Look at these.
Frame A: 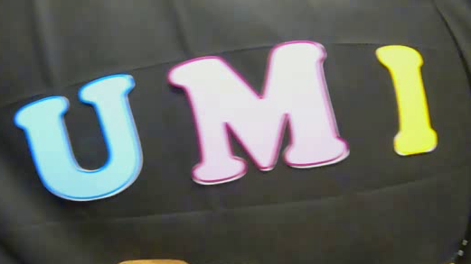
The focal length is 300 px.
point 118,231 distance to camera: 23.9 in
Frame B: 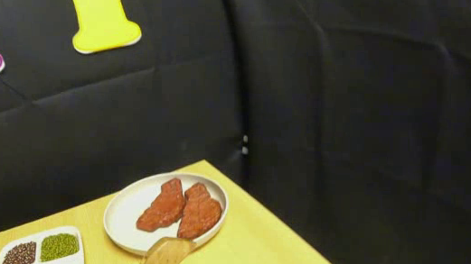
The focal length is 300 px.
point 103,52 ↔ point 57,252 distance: 19.1 in
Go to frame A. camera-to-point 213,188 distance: 24.9 in
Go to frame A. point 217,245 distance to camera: 24.9 in
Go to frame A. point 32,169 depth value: 22.4 in
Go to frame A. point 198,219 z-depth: 24.7 in
